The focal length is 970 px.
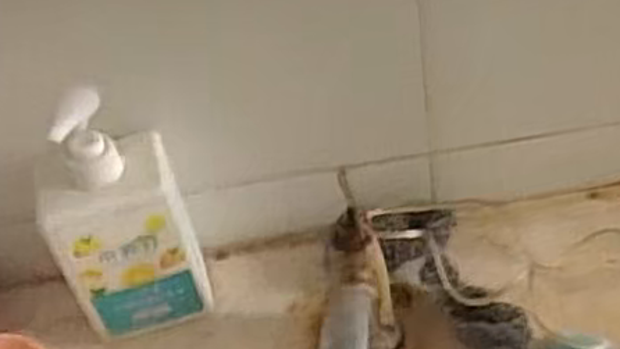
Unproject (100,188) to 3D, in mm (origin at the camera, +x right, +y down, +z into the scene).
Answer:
(-121, 8, 573)

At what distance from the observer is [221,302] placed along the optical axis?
0.66 metres

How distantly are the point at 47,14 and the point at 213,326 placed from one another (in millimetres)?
447

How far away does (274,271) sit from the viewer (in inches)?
26.62

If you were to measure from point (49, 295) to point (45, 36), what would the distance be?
14.14 inches

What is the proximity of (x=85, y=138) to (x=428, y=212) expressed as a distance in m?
0.23

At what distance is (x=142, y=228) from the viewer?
0.58 metres

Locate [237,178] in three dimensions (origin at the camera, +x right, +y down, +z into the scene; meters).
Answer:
(-0.081, 0.005, 1.099)

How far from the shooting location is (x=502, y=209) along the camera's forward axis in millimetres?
690

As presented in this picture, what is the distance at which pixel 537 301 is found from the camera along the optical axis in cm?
62.8

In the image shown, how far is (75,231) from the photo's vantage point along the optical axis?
57.5 cm

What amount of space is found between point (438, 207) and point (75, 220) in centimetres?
24.1

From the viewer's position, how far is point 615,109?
49.98 inches

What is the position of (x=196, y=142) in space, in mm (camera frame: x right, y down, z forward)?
(-122, -34, 1062)

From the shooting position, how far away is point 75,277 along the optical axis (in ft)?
1.97

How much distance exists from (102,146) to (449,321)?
244 millimetres

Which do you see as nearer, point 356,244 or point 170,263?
point 356,244

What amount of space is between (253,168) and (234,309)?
46.6 cm

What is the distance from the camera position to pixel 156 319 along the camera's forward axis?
0.64 metres
